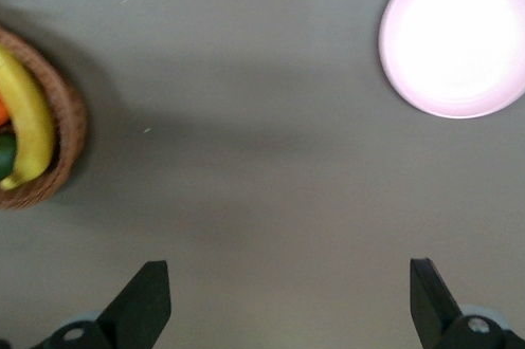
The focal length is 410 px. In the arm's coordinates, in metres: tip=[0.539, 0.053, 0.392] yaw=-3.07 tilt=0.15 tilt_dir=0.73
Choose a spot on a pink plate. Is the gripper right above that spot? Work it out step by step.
Pink plate: pixel (466, 26)
Going straight down, the gripper lands at: (341, 100)
Gap right in the picture ≈ 0.155 m
Gap up in the picture ≈ 0.096 m
Picture right, in the arm's axes = (cos(yaw), sin(yaw)) = (cos(-3.07), sin(-3.07)) = (-0.997, -0.072)
Picture up, in the arm's axes = (-sin(yaw), cos(yaw)) = (0.072, -0.997)
Move = gap right × picture right + gap up × picture up = 0.155 × (-0.997, -0.072) + 0.096 × (0.072, -0.997) = (-0.148, -0.107) m
Target = tip + move = (0.539, 0.053) + (-0.148, -0.107) = (0.391, -0.054) m
Distance to move = √((-0.148)² + (-0.107)²) = 0.183 m
Lined up (within 0.02 m)? 0.183 ≥ 0.02, so no
